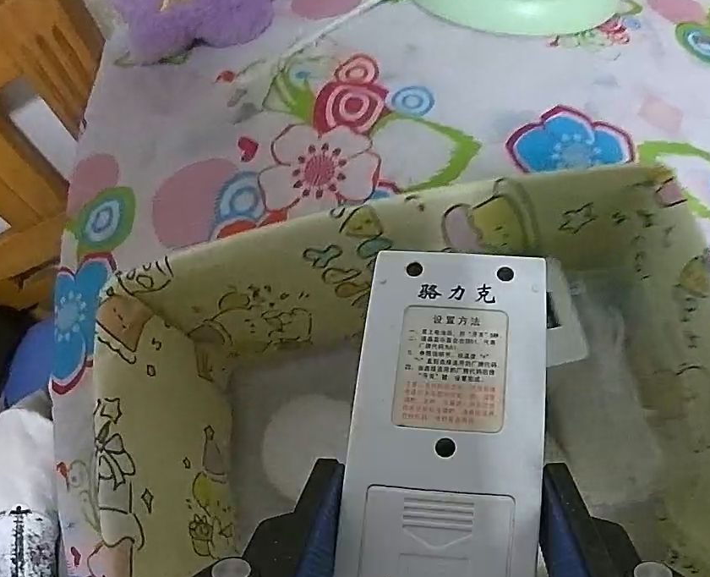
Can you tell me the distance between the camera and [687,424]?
145 millimetres

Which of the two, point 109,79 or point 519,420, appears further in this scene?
point 109,79

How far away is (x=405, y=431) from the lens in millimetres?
111

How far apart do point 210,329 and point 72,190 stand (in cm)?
21.9

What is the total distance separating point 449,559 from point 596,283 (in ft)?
0.426

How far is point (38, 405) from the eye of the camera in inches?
18.69

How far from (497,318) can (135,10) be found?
0.364 meters

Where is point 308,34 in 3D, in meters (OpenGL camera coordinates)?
(-0.040, 0.191, -0.358)

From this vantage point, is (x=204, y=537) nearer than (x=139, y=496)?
No

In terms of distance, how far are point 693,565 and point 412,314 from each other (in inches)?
5.67

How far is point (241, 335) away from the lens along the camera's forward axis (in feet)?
0.664

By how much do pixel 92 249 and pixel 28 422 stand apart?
0.269 meters

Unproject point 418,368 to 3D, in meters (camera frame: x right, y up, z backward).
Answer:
(0.014, -0.018, -0.117)

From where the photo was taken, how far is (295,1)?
0.384m

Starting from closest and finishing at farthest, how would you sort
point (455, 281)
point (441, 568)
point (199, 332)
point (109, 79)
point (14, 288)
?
point (441, 568), point (455, 281), point (199, 332), point (109, 79), point (14, 288)

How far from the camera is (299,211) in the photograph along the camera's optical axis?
0.937 ft

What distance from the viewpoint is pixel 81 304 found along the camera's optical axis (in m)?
0.285

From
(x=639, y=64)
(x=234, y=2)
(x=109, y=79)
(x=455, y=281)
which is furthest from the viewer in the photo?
(x=109, y=79)

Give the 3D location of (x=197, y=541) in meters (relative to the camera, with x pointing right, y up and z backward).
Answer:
(-0.058, -0.085, -0.160)

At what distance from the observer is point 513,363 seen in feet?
0.373

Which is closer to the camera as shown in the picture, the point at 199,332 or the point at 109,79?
the point at 199,332

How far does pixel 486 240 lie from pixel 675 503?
122 mm

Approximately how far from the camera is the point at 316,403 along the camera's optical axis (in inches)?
8.25
